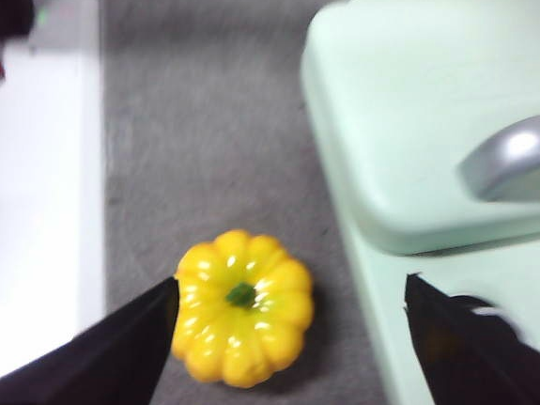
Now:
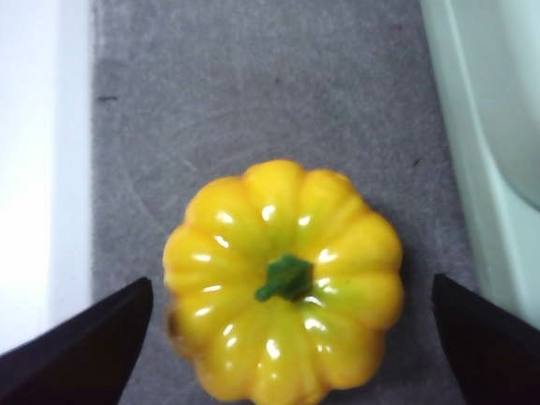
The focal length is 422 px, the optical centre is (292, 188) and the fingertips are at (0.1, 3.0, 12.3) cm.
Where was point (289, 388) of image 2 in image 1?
[246, 361]
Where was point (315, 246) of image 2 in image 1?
[259, 277]
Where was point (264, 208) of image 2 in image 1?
[227, 258]
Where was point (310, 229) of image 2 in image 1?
[256, 267]
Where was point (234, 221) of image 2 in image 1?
[209, 266]
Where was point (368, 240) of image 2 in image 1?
[289, 272]
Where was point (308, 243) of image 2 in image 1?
[255, 275]
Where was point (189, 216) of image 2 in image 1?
[182, 266]
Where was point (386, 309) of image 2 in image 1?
[304, 314]
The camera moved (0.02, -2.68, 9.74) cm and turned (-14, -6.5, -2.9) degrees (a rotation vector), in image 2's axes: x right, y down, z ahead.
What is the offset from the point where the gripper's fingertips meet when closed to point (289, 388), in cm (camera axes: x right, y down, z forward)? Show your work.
Same point in image 1: (246, 361)
Lens distortion: small
With the camera's turn undone = (246, 361) rotated by (14, 6.5, 2.9) degrees = (290, 248)
Disparity in y = 248 - 388 = -140 px
Pixels from centre = 248 - 188 = 60 px
Depth = (focal length × move down - pixels from centre × move ahead) / disparity = (422 × (-2.68) - 60 × 9.74) / (-140) = (-1130.96 - 584.4) / (-140) = -1715.36 / (-140) = 12.3 cm
Right of the camera = (x - centre x) × depth / focal length = (289 - 292) × 12.3 / 422 = -0.1 cm
Down from the camera = (y - centre y) × depth / focal length = (388 - 188) × 12.3 / 422 = 5.8 cm
From the fingertips = (right, down, depth) - fingertips = (-0.1, 5.8, 12.3) - (0.1, 3.0, 12.3) = (-0.2, 2.8, 0.0) cm
Would the fingertips close on that exact spot? no
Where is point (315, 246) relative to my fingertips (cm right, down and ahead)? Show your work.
Same point in image 1: (259, 277)
Lens distortion: small
With the camera's turn undone = (259, 277) rotated by (14, 6.5, 2.9) degrees = (306, 172)
Disparity in y = 172 - 246 = -74 px
Pixels from centre = 172 - 188 = -16 px
Depth = (focal length × move down - pixels from centre × move ahead) / disparity = (422 × (-2.68) - (-16) × 9.74) / (-74) = (-1130.96 - (-155.84)) / (-74) = -975.12 / (-74) = 13.2 cm
Right of the camera = (x - centre x) × depth / focal length = (315 - 292) × 13.2 / 422 = 0.7 cm
Down from the camera = (y - centre y) × depth / focal length = (246 - 188) × 13.2 / 422 = 1.8 cm
From the fingertips = (right, down, depth) - fingertips = (0.7, 1.8, 13.2) - (0.1, 3.0, 12.3) = (0.6, -1.2, 0.9) cm
Would the fingertips close on that exact spot? maybe
